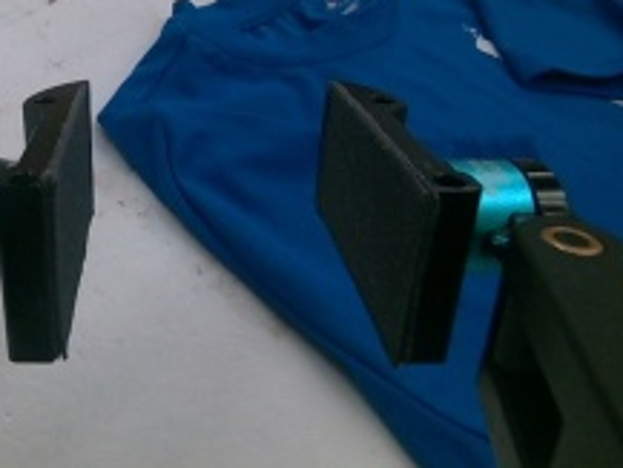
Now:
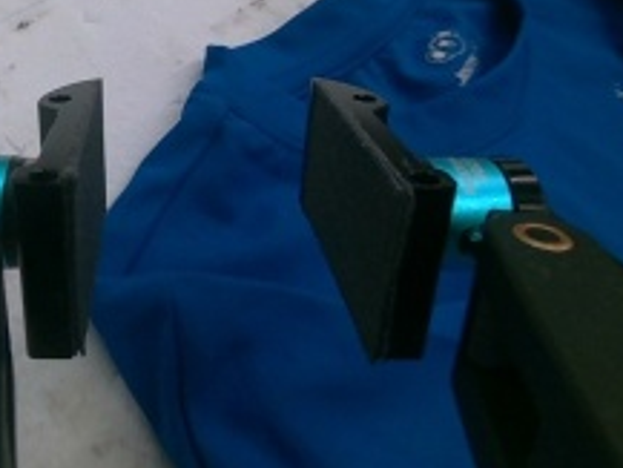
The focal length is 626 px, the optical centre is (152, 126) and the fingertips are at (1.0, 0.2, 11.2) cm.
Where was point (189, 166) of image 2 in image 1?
[167, 63]
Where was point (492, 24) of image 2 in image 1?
out of view
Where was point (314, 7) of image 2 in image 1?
out of view
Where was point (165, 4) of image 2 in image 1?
out of view
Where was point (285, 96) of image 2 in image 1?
[227, 27]
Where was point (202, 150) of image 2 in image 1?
[174, 54]
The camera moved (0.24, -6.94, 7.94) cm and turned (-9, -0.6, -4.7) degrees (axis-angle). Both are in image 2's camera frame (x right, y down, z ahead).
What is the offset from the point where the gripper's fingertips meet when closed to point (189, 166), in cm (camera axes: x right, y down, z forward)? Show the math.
Match in image 1: (167, 63)
Lens distortion: small
With the camera's turn undone = (167, 63) rotated by (9, 0.6, 4.7) degrees = (183, -37)
Disparity in y = -37 - 166 = -203 px
Pixels from centre = -37 - 126 = -163 px
Depth = (focal length * move down - pixels from centre * move ahead) / disparity = (626 * (-6.94) - (-163) * 7.94) / (-203) = (-4344.44 - (-1294.22)) / (-203) = -3050.22 / (-203) = 15.0 cm
Right of the camera = (x - centre x) * depth / focal length = (189 - 152) * 15.0 / 626 = 0.9 cm
Down from the camera = (y - centre y) * depth / focal length = (166 - 126) * 15.0 / 626 = 1.0 cm
Offset = (right, down, depth) - fingertips = (0.9, 1.0, 15.0) - (1.0, 0.2, 11.2) = (-0.1, 0.8, 3.8) cm
Would closing now pinch that exact spot? no
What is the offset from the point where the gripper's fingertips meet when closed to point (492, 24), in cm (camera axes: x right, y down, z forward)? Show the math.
Match in image 1: out of view, so can't triangulate
Depth: about 20.5 cm
Right of the camera = (x - centre x) * depth / focal length = (492 - 152) * 20.5 / 626 = 11.1 cm
Down from the camera = (y - centre y) * depth / focal length = (24 - 126) * 20.5 / 626 = -3.3 cm
Offset = (right, down, depth) - fingertips = (11.1, -3.3, 20.5) - (1.0, 0.2, 11.2) = (10.1, -3.5, 9.3) cm
Would closing now pinch that exact spot? no
